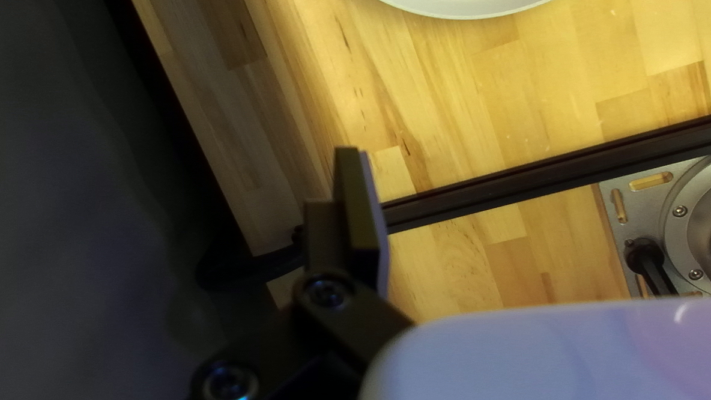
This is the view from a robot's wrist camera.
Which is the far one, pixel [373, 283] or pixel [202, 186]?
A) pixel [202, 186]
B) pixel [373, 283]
A)
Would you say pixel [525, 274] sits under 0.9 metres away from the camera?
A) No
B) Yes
B)
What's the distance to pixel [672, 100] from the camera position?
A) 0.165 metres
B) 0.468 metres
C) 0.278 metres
B)
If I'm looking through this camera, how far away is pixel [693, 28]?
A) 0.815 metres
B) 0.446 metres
B)
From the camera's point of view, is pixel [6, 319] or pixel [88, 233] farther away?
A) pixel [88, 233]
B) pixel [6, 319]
A)
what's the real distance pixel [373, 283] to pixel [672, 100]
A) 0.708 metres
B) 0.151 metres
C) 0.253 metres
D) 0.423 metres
D)
